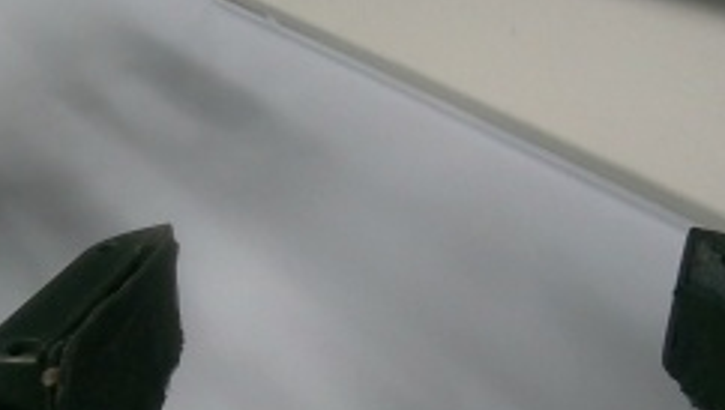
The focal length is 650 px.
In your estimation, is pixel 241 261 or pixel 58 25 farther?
pixel 58 25

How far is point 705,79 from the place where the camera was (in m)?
0.22

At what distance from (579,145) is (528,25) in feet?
0.21

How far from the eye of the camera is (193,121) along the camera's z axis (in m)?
0.29

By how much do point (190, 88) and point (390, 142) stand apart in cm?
10.8

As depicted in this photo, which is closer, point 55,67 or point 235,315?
point 235,315

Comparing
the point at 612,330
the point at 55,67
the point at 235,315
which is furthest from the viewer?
the point at 55,67

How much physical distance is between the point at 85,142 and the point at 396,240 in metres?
0.16

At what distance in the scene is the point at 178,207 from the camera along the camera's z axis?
0.26 m

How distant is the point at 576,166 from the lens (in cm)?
21.9

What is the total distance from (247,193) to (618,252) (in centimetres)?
13.5

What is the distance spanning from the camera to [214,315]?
21.9cm

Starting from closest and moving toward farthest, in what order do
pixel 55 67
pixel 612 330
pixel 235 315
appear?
pixel 612 330 < pixel 235 315 < pixel 55 67

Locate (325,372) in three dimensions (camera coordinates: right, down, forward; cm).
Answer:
(-1.1, 5.1, 19.6)

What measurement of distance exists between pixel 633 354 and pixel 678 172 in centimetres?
5.8

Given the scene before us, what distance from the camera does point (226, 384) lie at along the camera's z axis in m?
0.20

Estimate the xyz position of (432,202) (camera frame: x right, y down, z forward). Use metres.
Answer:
(0.024, -0.001, 0.228)

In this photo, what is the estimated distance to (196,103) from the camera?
29.5 cm

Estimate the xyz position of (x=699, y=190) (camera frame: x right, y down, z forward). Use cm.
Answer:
(9.8, -0.4, 19.1)

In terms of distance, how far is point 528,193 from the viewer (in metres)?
0.22

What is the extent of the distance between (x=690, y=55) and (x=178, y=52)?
8.93 inches

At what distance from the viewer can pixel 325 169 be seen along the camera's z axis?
0.25m
